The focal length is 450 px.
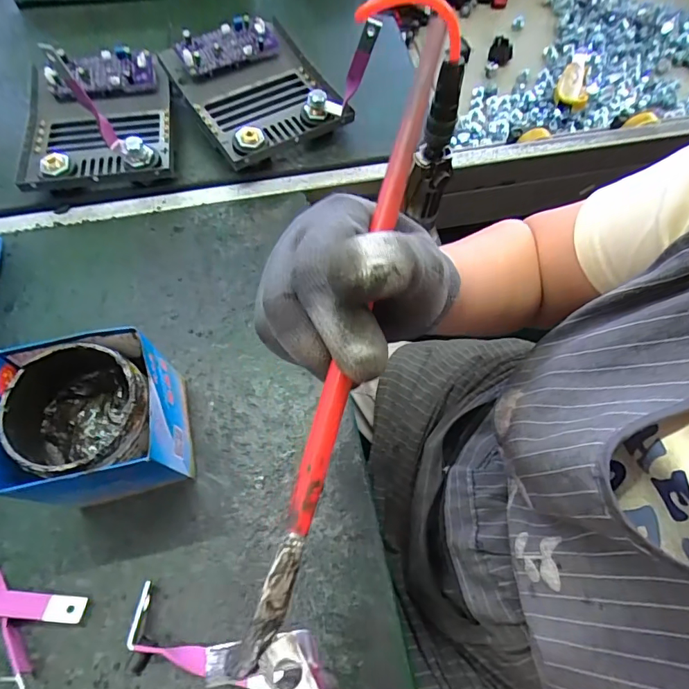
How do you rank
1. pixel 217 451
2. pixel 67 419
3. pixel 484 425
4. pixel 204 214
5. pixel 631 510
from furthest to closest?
pixel 204 214 > pixel 484 425 > pixel 217 451 > pixel 67 419 > pixel 631 510

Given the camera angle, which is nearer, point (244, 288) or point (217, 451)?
point (217, 451)

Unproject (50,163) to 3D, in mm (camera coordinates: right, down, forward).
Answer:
(-298, -183, 464)

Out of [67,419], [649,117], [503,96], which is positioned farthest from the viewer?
[503,96]

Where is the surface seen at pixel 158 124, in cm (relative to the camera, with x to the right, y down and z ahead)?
(-20.5, -24.3, 50.6)

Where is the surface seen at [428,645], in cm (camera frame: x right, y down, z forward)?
(7.9, 28.4, 42.5)

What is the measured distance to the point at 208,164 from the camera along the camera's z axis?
0.50 m

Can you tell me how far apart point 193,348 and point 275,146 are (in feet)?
0.78

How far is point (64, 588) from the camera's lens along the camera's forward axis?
32.6 centimetres

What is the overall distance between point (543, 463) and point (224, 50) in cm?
53.4

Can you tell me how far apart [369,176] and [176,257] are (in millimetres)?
227

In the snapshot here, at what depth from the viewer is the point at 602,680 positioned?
0.21 metres

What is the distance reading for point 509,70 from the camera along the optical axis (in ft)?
2.32

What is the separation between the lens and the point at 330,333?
165 millimetres

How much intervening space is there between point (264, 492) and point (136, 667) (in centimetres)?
13.7

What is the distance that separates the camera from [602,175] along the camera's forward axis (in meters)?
0.58

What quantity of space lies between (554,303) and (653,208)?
0.12 meters

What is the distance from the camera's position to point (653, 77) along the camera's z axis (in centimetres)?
69.7

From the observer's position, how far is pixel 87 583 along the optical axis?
328 millimetres

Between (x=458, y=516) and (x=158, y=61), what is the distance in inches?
22.50

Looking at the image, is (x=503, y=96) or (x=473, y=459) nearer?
(x=473, y=459)

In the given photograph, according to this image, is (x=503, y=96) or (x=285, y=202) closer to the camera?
(x=285, y=202)

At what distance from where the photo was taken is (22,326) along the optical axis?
16.40 inches
